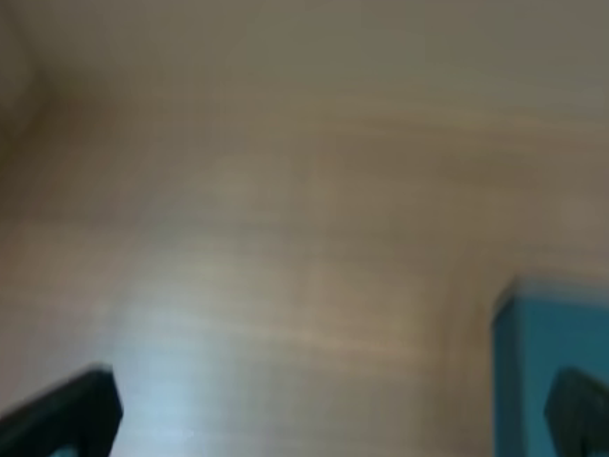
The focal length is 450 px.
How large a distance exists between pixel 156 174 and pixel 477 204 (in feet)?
1.371

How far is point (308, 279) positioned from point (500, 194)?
27.3 cm

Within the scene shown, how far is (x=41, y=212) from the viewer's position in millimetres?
588

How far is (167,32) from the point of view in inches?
25.09

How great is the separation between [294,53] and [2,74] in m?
0.407

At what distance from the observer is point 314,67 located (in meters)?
0.643

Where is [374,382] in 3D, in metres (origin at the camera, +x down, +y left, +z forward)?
(0.157, -0.072, 0.456)

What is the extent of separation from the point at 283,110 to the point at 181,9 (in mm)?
184

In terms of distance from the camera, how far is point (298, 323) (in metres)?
0.493

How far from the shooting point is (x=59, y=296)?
0.527 m

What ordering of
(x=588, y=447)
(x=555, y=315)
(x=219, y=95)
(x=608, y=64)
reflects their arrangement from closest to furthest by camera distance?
(x=588, y=447)
(x=555, y=315)
(x=608, y=64)
(x=219, y=95)

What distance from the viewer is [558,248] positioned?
522 mm

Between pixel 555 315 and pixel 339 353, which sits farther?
pixel 339 353

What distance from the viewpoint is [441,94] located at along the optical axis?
2.097 ft

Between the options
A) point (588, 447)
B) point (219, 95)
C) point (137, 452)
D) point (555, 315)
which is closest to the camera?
point (588, 447)

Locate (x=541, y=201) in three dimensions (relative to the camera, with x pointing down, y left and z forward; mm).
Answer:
(-35, -304, 557)

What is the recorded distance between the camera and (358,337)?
0.481 m

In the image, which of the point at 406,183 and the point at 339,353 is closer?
the point at 339,353

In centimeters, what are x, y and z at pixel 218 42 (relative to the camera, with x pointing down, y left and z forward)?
(-25.9, 11.9, 63.7)

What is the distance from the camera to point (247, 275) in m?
0.527

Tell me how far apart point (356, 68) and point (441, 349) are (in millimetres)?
394

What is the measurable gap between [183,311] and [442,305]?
0.287 m

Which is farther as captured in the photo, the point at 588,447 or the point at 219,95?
the point at 219,95
